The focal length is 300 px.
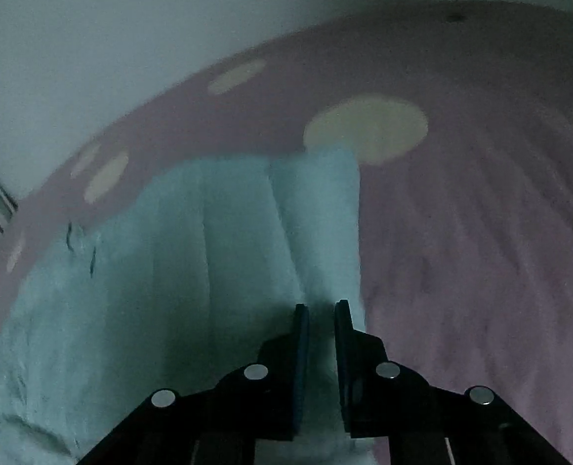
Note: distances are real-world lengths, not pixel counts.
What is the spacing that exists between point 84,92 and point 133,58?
0.190 m

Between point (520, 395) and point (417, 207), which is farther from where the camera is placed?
point (417, 207)

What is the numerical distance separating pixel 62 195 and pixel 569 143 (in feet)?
2.989

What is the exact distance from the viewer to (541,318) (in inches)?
4.85

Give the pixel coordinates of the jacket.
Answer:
(170,277)

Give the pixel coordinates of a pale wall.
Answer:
(120,6)

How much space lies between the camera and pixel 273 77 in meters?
0.448

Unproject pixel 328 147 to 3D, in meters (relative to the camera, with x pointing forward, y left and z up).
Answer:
(0.283, -0.039, 0.081)

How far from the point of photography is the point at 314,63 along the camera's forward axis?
0.426m

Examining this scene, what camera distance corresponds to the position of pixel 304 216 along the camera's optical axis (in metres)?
0.191

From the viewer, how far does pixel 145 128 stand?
0.557 meters

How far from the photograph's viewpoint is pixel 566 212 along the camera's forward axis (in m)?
0.149

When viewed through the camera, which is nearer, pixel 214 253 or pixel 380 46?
pixel 214 253

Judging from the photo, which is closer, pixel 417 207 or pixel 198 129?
pixel 417 207

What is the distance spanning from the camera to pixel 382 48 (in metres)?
0.394

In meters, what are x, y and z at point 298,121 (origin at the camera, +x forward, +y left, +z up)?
(0.333, -0.012, 0.127)

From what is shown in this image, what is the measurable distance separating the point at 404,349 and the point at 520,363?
0.226 feet

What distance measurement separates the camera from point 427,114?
0.867ft

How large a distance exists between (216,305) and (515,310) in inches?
7.17
